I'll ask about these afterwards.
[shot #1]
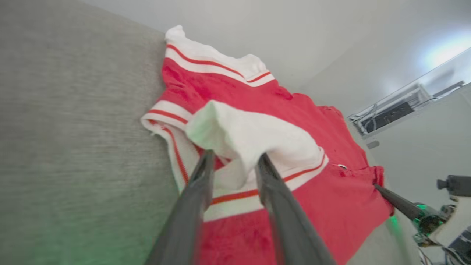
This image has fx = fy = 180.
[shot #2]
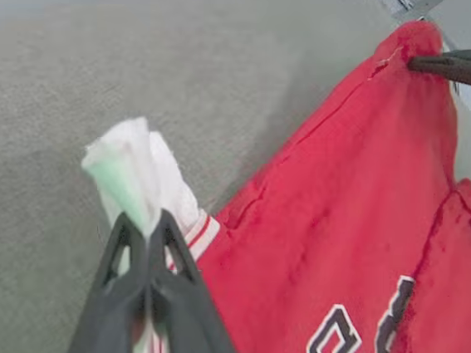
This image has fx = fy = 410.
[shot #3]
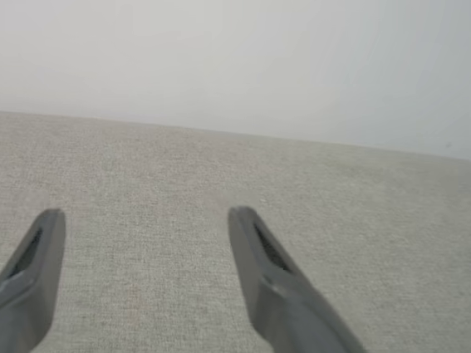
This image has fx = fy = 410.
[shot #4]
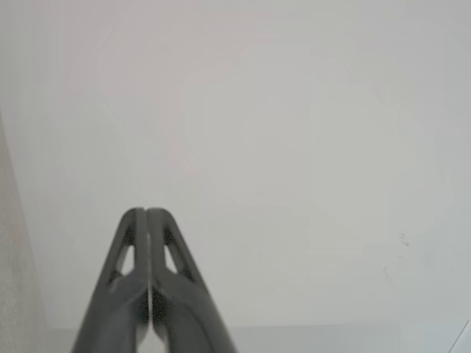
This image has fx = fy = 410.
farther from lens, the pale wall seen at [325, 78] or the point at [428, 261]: the point at [428, 261]
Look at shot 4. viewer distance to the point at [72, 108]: 58.1 cm
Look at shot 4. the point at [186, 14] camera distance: 53.5 cm
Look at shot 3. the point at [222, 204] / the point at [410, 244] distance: 15.1 cm
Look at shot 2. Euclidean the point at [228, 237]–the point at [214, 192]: 3.9 cm
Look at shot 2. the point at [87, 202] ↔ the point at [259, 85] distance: 17.0 cm
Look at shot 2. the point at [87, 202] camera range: 20.9 cm
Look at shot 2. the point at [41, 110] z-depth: 21.9 cm
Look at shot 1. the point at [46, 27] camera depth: 13.6 cm
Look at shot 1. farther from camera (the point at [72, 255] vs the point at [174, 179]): the point at [174, 179]
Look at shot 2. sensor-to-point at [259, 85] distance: 32.1 cm
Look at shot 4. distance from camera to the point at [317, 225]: 77.7 cm
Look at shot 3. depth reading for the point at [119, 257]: 27.2 cm
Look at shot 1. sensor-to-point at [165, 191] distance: 11.7 cm
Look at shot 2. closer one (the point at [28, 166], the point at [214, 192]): the point at [28, 166]
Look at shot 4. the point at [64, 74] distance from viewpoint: 54.9 cm
